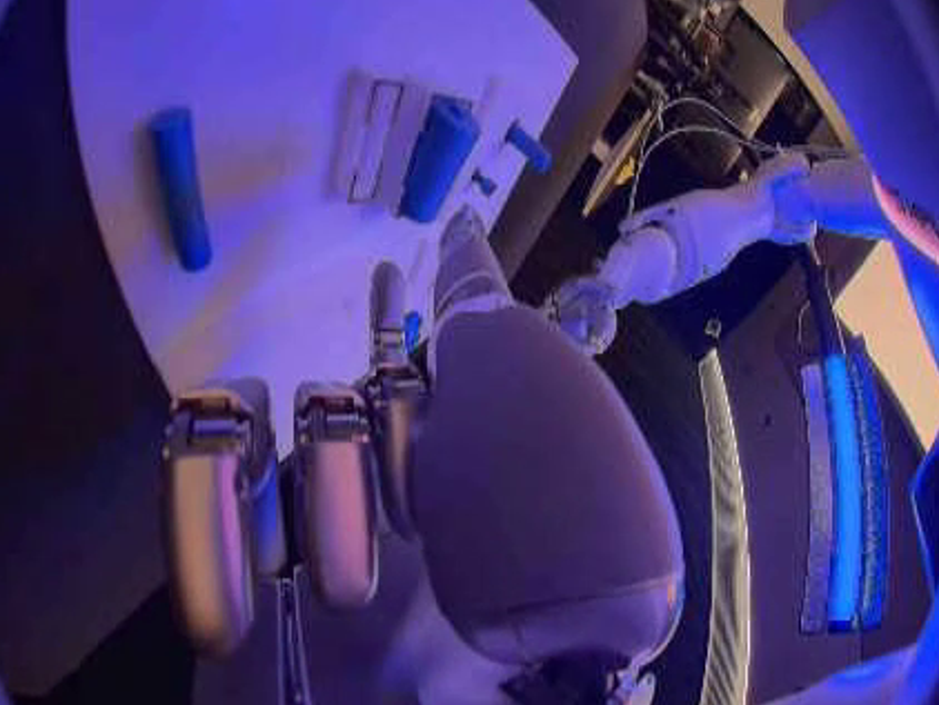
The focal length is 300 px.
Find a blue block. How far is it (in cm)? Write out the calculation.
Pixel: (437, 154)
Endpoints: (412, 150), (460, 169)
Apparent size = √((460 − 412)² + (169 − 150)²) = 52 px
Physical size ≈ 2.8 cm
Depth = focal length × physical size / apparent size = 300 × 2.8 / 52 = 16.2 cm
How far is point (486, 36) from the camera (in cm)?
14.8
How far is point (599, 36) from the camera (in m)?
0.255
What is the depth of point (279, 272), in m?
0.151
